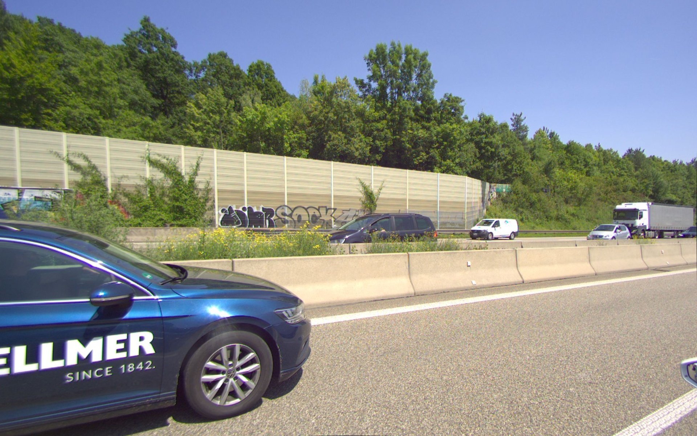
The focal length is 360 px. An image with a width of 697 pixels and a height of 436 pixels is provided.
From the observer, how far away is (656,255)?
13.4 metres

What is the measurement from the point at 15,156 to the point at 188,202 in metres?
8.72

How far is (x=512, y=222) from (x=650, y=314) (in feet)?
95.8

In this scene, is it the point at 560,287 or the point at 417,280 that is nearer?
the point at 417,280

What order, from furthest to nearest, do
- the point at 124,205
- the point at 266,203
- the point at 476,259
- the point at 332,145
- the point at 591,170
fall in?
the point at 591,170, the point at 332,145, the point at 266,203, the point at 124,205, the point at 476,259

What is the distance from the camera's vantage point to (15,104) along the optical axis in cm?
2672

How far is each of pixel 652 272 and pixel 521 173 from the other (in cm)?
5193

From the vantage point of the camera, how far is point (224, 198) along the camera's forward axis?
24.6 m

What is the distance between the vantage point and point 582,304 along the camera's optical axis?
21.6 feet

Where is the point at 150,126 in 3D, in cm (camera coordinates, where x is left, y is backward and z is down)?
(1761, -3135, -796)

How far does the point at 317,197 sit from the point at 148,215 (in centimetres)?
1175

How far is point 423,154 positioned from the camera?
121ft

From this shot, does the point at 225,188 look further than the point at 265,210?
No

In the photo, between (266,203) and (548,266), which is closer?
(548,266)

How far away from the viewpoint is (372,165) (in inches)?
1223

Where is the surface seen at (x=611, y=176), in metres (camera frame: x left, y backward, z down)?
(-53.82, -73.96, -8.68)

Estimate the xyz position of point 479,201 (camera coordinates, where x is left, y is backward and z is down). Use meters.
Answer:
(-16.65, -46.55, -2.41)

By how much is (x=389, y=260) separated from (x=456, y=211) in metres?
31.6

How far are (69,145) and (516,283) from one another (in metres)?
23.7

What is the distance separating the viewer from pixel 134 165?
21.8 meters

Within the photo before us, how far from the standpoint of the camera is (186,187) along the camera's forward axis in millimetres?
23304

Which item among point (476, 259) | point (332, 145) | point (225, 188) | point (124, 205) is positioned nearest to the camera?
point (476, 259)

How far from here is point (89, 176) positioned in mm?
20709
